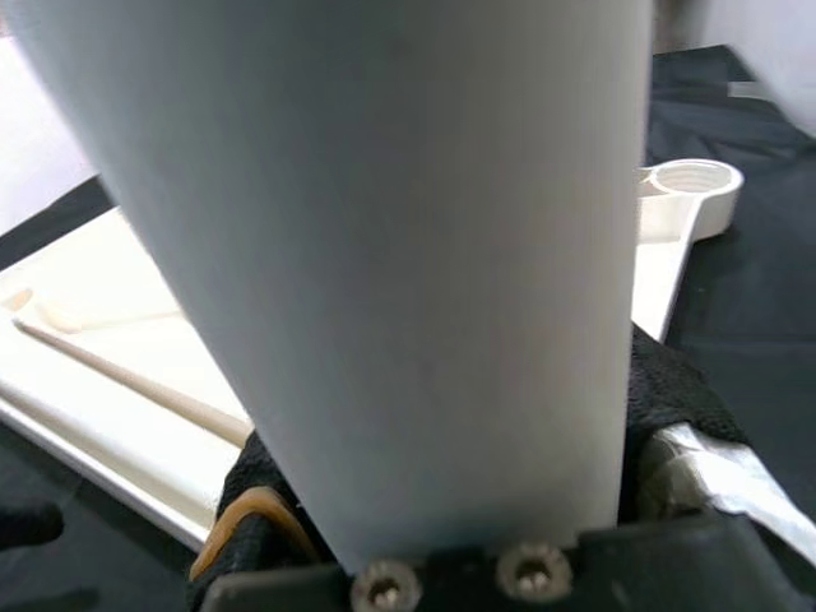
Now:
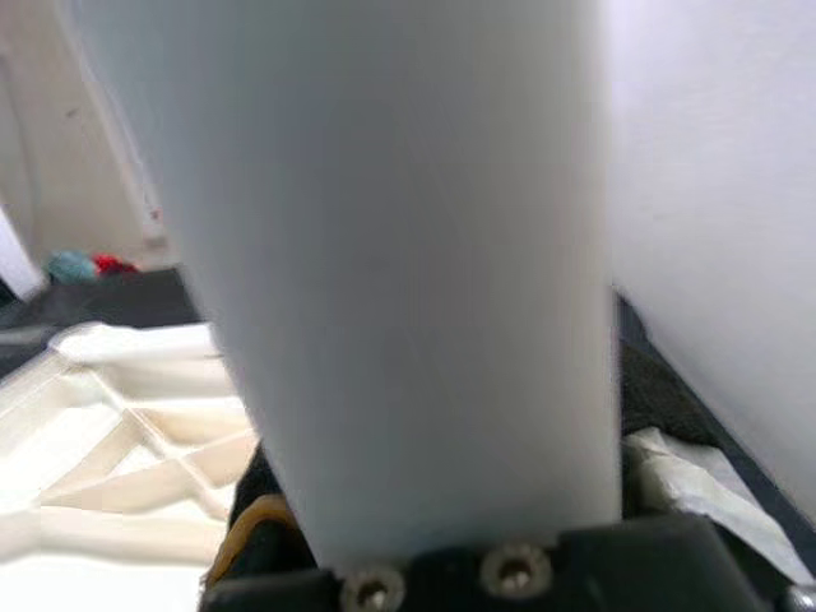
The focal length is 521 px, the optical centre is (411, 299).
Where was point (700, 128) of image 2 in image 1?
out of view
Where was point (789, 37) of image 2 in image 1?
out of view
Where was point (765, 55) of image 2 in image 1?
out of view
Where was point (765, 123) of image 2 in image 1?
out of view
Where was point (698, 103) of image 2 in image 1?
out of view
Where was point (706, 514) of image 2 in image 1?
on the gripper
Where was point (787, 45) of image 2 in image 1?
out of view
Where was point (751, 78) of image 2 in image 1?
out of view
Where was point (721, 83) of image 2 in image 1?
out of view
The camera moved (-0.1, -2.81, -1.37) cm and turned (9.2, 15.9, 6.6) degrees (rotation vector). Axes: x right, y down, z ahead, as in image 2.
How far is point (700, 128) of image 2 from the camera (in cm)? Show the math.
Match in image 1: out of view, so can't triangulate
Depth by eye ≈ 34.2 cm
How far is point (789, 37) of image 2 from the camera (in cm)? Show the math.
Match in image 1: out of view, so can't triangulate
Depth by eye ≈ 27.9 cm
